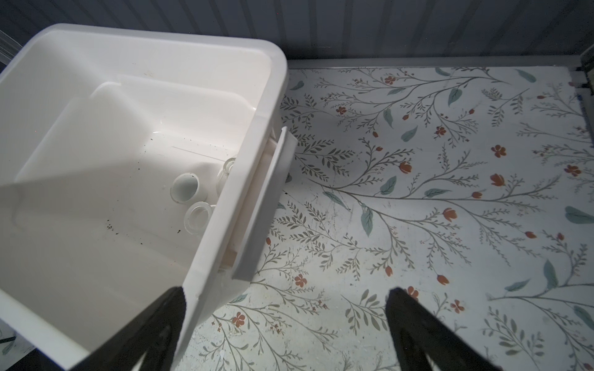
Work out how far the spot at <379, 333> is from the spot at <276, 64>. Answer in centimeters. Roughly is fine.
Roughly 28cm.
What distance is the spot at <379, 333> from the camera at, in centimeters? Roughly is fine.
23cm.
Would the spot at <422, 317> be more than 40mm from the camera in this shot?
yes
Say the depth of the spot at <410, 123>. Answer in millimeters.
309mm, roughly.
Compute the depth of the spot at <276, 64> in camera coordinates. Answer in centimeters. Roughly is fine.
Roughly 16cm.
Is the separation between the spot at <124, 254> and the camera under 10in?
no
